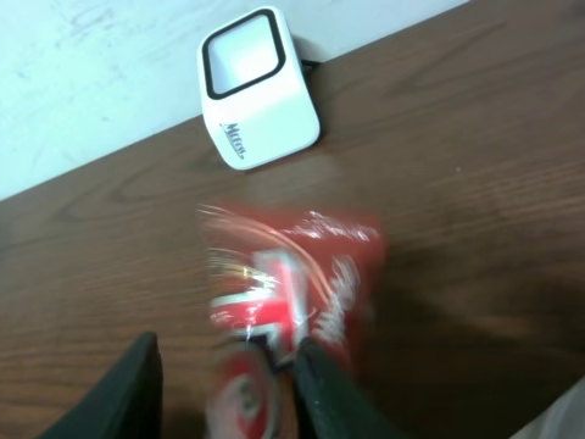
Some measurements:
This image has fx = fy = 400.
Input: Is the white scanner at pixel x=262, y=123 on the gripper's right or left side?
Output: Right, judging by the image.
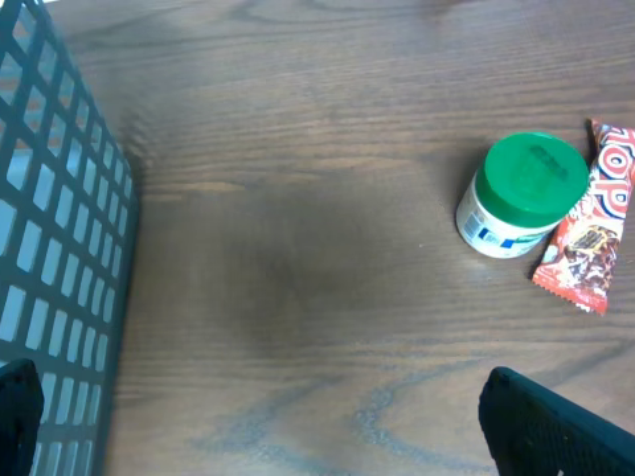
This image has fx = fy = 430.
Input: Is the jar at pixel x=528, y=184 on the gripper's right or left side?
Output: Right, judging by the image.
